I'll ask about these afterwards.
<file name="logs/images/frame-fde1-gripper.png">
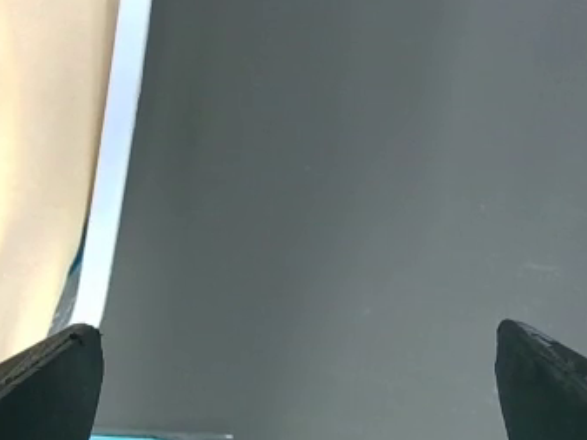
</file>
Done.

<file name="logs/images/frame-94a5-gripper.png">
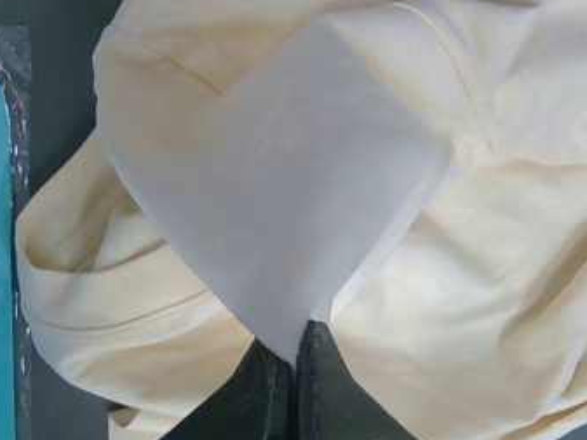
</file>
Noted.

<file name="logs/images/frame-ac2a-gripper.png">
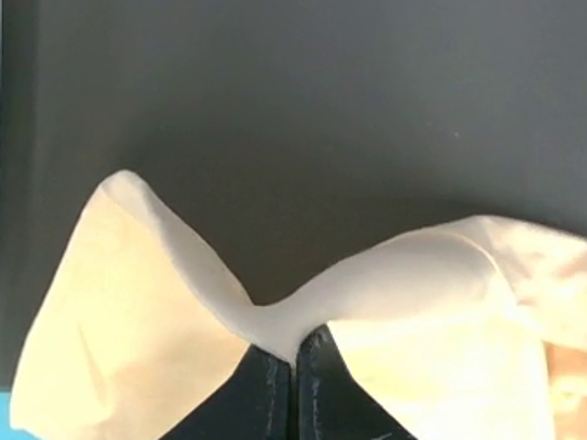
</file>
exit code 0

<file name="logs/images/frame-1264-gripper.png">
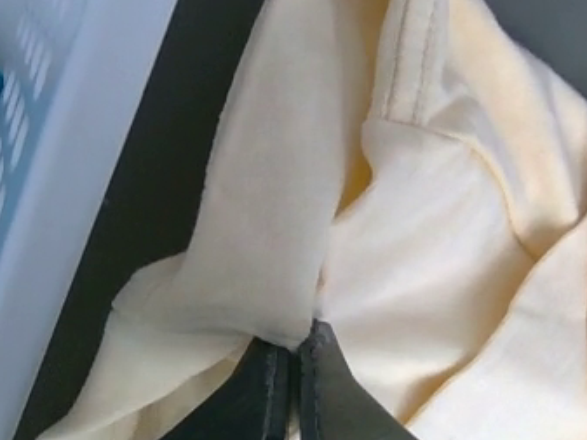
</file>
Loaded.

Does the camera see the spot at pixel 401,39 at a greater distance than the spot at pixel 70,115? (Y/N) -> Y
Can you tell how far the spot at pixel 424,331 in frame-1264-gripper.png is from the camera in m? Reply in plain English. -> It's 0.175 m away.
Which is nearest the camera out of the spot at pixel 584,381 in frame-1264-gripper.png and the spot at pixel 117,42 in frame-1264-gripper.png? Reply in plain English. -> The spot at pixel 117,42 in frame-1264-gripper.png sits closer.
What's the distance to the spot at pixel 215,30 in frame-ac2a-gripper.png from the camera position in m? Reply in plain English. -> Roughly 0.345 m from the viewpoint.
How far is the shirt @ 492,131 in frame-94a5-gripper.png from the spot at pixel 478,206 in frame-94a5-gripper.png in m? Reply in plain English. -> Estimated: 0.037 m.
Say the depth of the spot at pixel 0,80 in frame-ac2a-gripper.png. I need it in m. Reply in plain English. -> It's 0.349 m away.
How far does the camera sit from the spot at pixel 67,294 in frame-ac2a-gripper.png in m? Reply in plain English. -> Looks like 0.311 m.
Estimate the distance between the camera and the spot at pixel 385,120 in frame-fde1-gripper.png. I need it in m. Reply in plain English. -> It's 0.314 m away.
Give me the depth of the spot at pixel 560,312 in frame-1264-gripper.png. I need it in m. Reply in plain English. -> It's about 0.186 m away.
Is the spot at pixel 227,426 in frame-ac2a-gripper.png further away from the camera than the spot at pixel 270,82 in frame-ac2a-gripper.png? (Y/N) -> N
